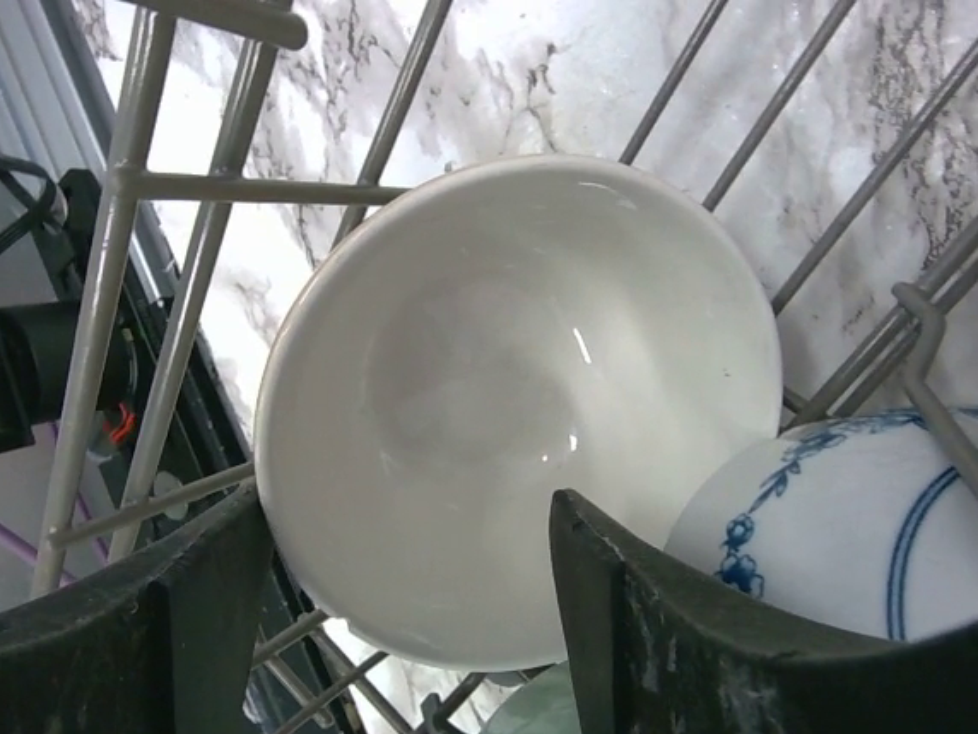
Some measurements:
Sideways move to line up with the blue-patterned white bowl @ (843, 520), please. right 7.0 centimetres
